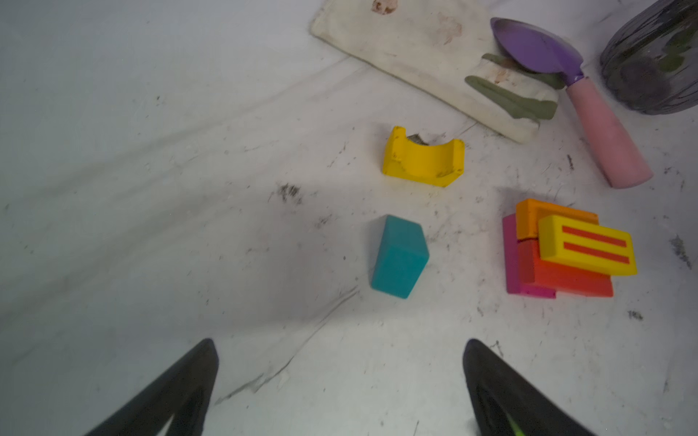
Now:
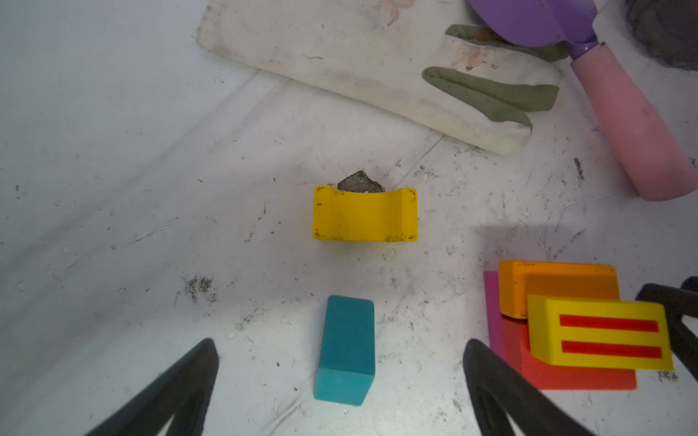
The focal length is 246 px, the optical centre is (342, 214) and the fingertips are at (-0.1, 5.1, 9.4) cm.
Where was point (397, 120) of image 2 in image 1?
[444, 106]
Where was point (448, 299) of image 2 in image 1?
[476, 233]
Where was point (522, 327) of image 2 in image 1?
[534, 241]
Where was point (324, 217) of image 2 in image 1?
[400, 146]
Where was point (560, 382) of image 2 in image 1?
[561, 280]
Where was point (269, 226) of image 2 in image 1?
[347, 159]
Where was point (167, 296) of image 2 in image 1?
[263, 194]
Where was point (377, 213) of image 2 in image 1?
[431, 157]
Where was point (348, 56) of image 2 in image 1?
[414, 58]
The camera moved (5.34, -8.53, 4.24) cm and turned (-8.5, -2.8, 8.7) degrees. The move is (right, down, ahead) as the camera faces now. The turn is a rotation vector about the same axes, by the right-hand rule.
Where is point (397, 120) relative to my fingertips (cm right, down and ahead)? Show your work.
Same point in image 1: (444, 106)
Lens distortion: small
Without the rotation = (444, 106) rotated by (8.5, 2.8, -8.7) degrees = (446, 39)
Shift in y = 39 - 120 = -81 px
Pixels from centre = 39 - 214 = -175 px
Depth = (focal length × move down - pixels from centre × move ahead) / shift = (246 × (-8.53) - (-175) × 4.24) / (-81) = (-2098.38 - (-742)) / (-81) = -1356.38 / (-81) = 16.7 cm
Right of the camera ≈ 3.7 cm
Down from the camera ≈ -6.0 cm
Offset = (right, down, depth) - fingertips = (3.7, -6.0, 16.7) - (-0.1, 5.1, 9.4) = (3.8, -11.1, 7.3) cm
Between the fingers? no
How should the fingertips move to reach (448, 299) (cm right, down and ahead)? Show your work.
Same point in image 1: (476, 233)
Lens distortion: small
Without the rotation = (476, 233) rotated by (8.5, 2.8, -8.7) degrees = (491, 174)
Shift in y = 174 - 299 = -125 px
Pixels from centre = 174 - 214 = -40 px
Depth = (focal length × move down - pixels from centre × move ahead) / shift = (246 × (-8.53) - (-40) × 4.24) / (-125) = (-2098.38 - (-169.6)) / (-125) = -1928.78 / (-125) = 15.4 cm
Right of the camera ≈ 6.7 cm
Down from the camera ≈ 4.9 cm
Offset = (right, down, depth) - fingertips = (6.7, 4.9, 15.4) - (-0.1, 5.1, 9.4) = (6.8, -0.2, 6.0) cm
Between the fingers? no
